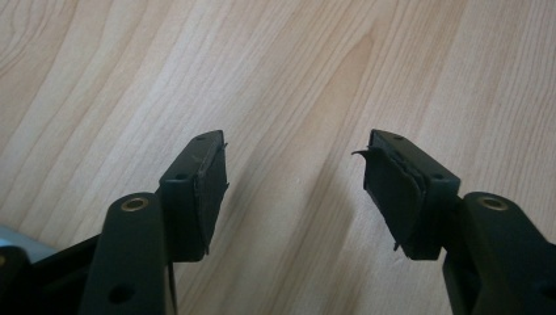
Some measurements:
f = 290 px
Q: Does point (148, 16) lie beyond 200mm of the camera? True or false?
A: False.
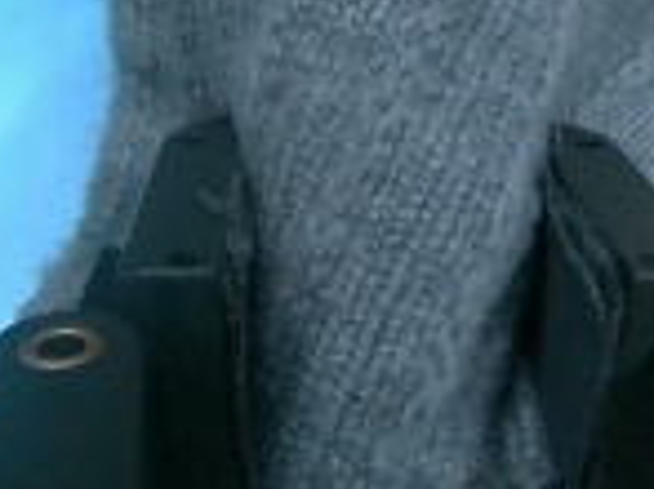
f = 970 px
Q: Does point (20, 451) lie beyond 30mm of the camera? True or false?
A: True.
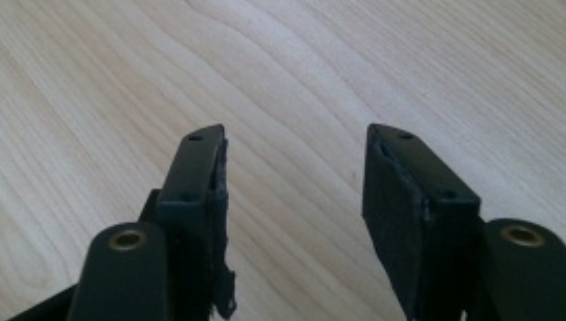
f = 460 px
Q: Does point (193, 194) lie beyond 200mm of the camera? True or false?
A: False.
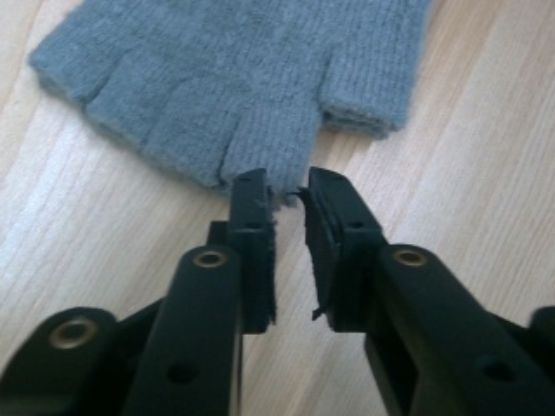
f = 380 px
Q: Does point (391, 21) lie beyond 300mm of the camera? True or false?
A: False.
